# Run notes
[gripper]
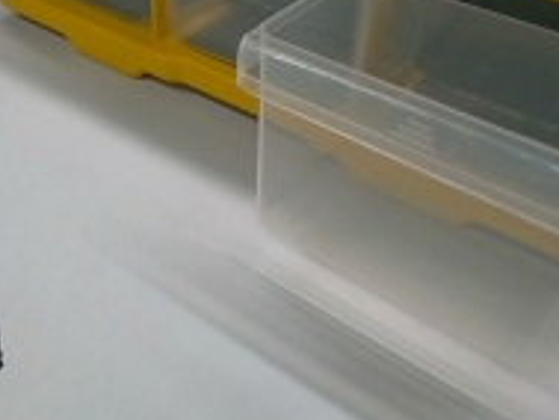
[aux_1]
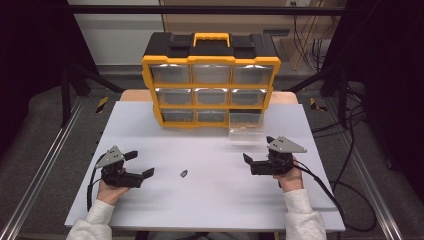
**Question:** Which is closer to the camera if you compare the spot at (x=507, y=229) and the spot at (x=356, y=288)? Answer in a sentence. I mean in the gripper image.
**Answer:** It looks like the spot at (x=507, y=229) is nearer.

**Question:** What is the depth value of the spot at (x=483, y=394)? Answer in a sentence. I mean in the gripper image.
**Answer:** That's 22.1 cm.

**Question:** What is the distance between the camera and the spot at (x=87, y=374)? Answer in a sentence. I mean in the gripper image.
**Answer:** The spot at (x=87, y=374) sits about 21.7 cm away.

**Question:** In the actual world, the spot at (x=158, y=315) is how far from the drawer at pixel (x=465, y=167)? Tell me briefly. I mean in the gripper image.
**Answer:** Around 12.9 cm.

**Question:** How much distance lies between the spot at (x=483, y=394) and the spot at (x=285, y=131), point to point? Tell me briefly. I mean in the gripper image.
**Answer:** Somewhere around 11.1 cm.

